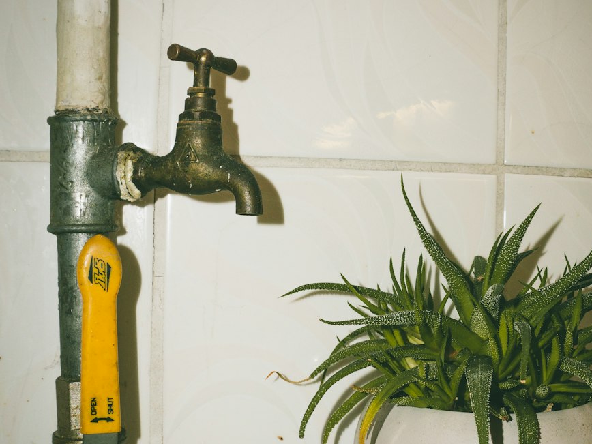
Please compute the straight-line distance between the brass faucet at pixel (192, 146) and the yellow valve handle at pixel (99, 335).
11.0 centimetres.
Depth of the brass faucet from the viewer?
43.1 centimetres.
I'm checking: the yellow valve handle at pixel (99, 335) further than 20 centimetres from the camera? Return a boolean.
True
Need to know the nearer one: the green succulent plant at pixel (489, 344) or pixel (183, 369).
The green succulent plant at pixel (489, 344).
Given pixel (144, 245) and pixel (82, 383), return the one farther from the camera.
Pixel (144, 245).
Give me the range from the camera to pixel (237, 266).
51.0 centimetres.
